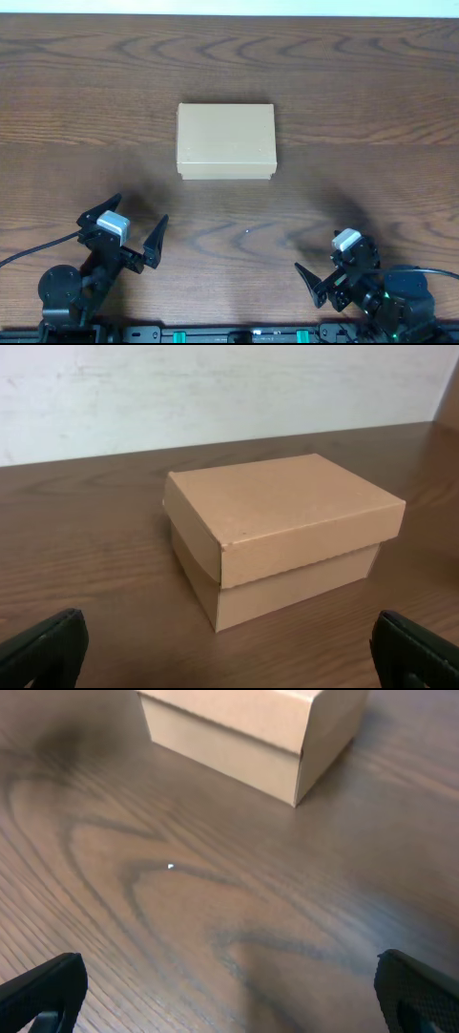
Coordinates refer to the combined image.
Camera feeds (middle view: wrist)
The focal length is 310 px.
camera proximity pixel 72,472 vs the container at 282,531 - the container at 282,531
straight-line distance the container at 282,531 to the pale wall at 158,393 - 43.5 cm
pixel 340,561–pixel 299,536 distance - 8.8 cm
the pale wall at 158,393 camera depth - 56.5 cm
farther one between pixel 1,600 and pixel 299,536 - pixel 1,600
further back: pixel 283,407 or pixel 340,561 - pixel 283,407
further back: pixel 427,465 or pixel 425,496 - pixel 427,465
